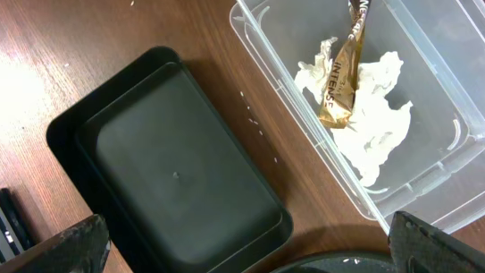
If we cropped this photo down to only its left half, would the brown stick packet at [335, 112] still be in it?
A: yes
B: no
B
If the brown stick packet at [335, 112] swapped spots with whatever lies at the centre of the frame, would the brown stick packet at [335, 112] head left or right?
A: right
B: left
B
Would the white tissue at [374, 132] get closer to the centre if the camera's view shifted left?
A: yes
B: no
B
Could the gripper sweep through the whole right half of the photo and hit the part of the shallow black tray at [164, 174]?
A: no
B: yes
A
